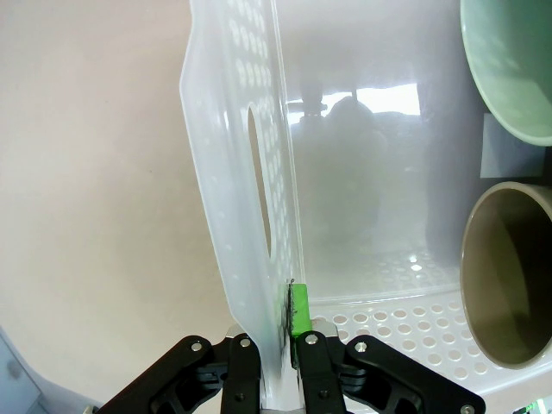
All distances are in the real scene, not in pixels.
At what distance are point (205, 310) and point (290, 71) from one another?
0.557 ft

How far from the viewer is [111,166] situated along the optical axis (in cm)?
18.1

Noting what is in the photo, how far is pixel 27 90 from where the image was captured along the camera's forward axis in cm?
16.8

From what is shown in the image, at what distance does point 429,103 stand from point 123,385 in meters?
0.393

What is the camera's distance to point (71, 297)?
0.795 feet

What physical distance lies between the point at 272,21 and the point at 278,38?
0.010m

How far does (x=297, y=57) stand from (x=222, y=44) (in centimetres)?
9.7

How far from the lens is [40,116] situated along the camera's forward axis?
17.5 cm

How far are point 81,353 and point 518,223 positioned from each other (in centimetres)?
42.2

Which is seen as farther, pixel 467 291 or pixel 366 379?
pixel 467 291

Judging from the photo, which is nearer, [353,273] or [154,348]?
[353,273]

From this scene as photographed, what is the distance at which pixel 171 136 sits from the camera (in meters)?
0.168

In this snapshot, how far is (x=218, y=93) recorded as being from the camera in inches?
2.85

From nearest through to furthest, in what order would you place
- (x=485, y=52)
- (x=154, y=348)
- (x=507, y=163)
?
(x=485, y=52)
(x=507, y=163)
(x=154, y=348)

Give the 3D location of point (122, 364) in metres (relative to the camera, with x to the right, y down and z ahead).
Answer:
(-0.159, 0.158, 0.269)

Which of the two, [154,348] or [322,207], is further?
[154,348]

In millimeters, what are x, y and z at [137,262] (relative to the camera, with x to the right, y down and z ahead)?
(-99, 37, 208)

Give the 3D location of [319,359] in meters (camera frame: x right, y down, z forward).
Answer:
(0.014, 0.048, 0.093)

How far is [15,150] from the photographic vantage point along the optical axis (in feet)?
0.623

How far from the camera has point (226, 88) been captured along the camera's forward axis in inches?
2.91

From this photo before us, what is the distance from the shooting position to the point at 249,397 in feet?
0.251

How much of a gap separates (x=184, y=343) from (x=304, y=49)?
0.153 metres

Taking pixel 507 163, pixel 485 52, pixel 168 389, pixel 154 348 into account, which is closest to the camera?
pixel 168 389
